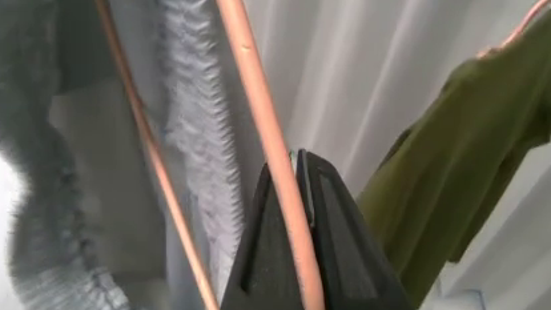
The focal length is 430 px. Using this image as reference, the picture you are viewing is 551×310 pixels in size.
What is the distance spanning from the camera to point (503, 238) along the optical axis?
1086mm

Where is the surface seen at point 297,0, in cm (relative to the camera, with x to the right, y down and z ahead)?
(6.2, -46.2, 131.4)

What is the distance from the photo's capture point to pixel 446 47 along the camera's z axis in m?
1.08

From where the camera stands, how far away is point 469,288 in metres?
1.23

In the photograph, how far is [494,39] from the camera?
0.99 metres

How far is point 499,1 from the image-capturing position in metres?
0.96

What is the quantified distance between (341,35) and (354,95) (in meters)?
0.18

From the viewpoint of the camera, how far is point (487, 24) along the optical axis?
99.3 centimetres

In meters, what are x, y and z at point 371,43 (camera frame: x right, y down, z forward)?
(0.265, -0.311, 1.228)

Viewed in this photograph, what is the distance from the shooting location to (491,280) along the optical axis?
3.952 feet

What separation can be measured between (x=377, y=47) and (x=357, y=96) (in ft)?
0.56

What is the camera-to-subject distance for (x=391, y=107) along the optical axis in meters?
1.21

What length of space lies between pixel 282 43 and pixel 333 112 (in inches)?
10.87

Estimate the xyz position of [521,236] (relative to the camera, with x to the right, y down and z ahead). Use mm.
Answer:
(601, 200, 1069)

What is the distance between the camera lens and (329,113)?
142.4 centimetres

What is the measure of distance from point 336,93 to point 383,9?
1.000 feet
